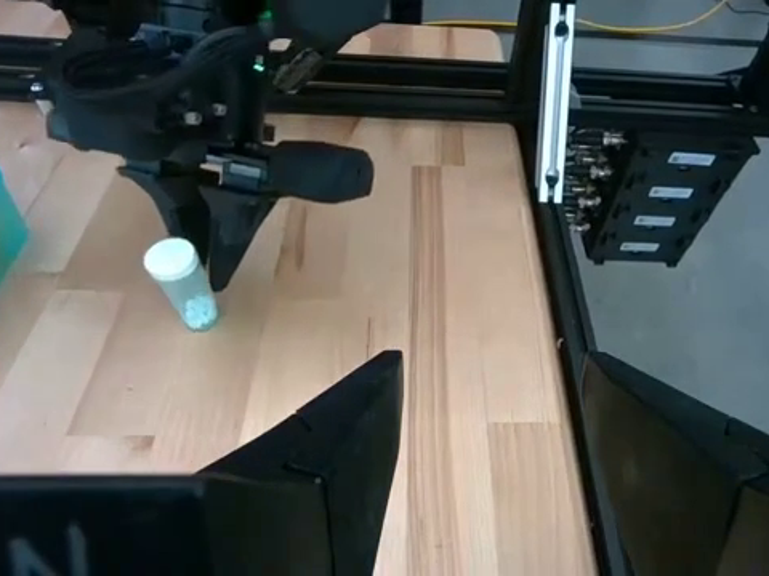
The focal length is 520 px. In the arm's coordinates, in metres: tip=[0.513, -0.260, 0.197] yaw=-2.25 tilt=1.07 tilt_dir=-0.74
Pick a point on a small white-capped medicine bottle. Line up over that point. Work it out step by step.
Small white-capped medicine bottle: at (175, 269)
Going straight down, the gripper lands: below the image
Offset right in the image ≈ -0.149 m
Offset up in the image ≈ 0.143 m
Image right, in the arm's axes = (cos(yaw), sin(yaw)) = (cos(-2.25), sin(-2.25)) = (-0.628, -0.778)
Image up, in the arm's axes = (-sin(yaw), cos(yaw)) = (0.778, -0.628)
Move = offset right · image right + offset up · image up = -0.149 · (-0.628, -0.778) + 0.143 · (0.778, -0.628) = (0.205, 0.026) m
Target = tip + move = (0.513, -0.260) + (0.205, 0.026) = (0.718, -0.234) m
Distance to move = √(0.205² + 0.026²) = 0.207 m
Already lined up (within 0.02 m)? 0.207 ≥ 0.02, so no
